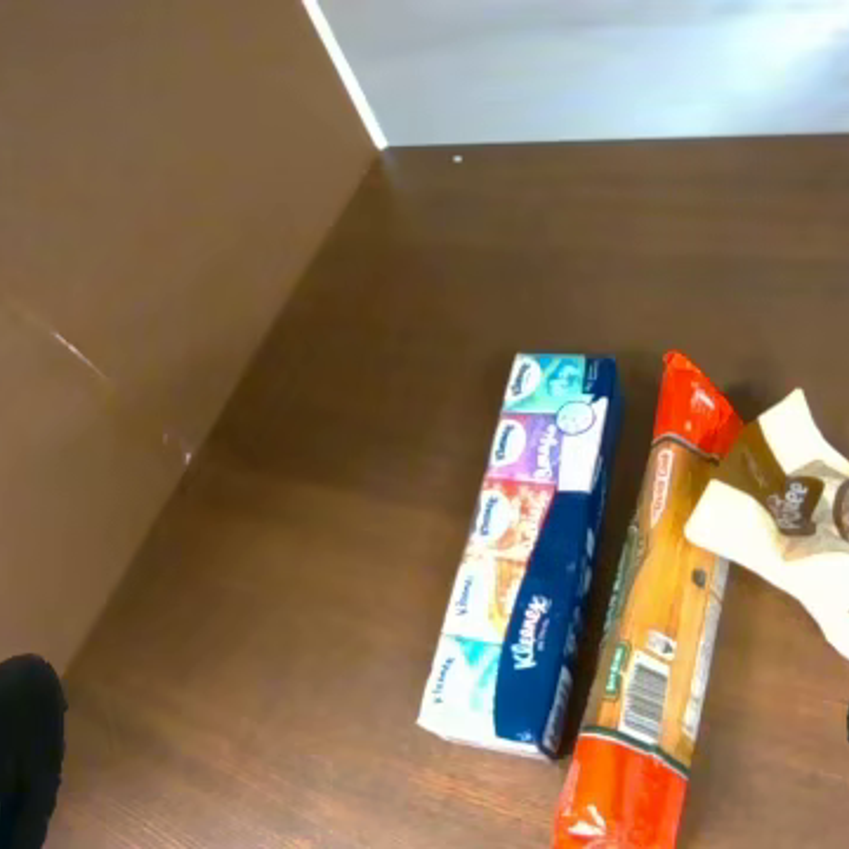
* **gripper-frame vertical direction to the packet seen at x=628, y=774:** down
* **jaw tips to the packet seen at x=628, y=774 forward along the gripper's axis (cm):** 19.4
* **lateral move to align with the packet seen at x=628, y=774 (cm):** 7.2 to the right
